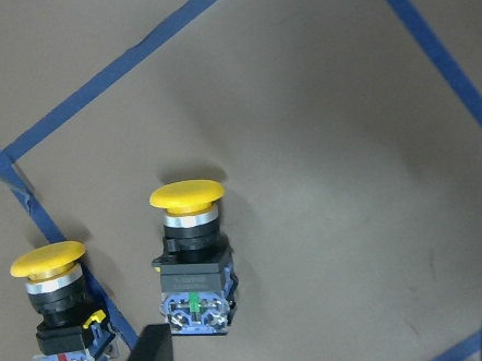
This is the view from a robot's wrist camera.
Before approaching the yellow-capped button located at 189,197, how far must I move horizontally and vertically to be lined up (millimetres)? Positive means left and down.
Answer:
(+61, -23)
Report the depth value at the yellow-capped button located at 189,197. [millimetres]
Answer:
255
